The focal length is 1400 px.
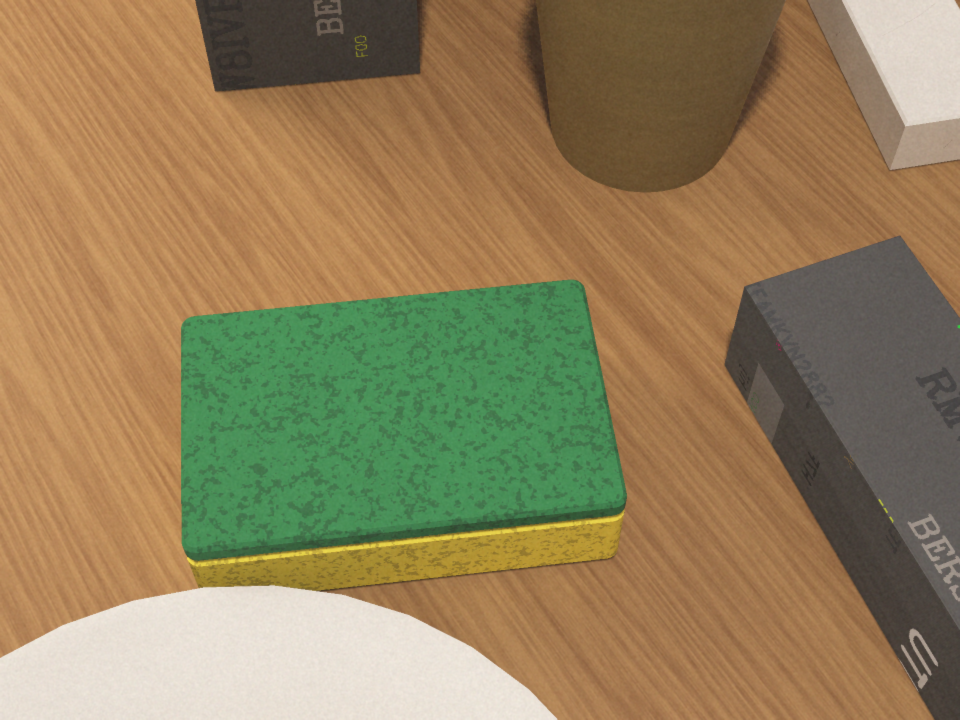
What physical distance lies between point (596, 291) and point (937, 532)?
0.414ft

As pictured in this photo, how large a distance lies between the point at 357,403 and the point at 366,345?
0.058ft

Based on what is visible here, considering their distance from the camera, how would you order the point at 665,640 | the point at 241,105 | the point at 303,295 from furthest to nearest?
1. the point at 241,105
2. the point at 303,295
3. the point at 665,640

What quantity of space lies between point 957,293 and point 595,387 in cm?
12.5

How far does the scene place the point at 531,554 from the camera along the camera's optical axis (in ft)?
1.146

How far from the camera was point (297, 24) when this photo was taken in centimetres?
43.3

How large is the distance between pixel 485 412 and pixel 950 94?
184 millimetres

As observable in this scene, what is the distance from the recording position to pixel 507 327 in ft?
1.189

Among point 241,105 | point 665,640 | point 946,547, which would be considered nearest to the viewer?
point 946,547

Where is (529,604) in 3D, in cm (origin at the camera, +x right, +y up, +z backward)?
(1.2, -6.1, -35.2)

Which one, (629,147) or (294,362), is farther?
(629,147)

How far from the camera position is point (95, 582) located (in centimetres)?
35.5

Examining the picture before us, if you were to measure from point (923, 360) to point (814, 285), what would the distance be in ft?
0.109

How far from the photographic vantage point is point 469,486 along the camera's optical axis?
33.6cm

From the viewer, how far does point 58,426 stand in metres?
0.381

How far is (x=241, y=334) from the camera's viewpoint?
0.361 metres

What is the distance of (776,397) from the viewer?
36.4 centimetres

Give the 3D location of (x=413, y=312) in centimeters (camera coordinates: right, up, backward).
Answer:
(-1.7, 1.2, -36.5)

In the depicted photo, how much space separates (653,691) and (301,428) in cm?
10.7

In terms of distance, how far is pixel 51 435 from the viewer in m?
0.379

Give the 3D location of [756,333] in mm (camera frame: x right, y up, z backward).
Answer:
(72, 7, -363)

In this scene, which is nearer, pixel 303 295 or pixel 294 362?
pixel 294 362

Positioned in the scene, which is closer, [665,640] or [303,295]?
[665,640]
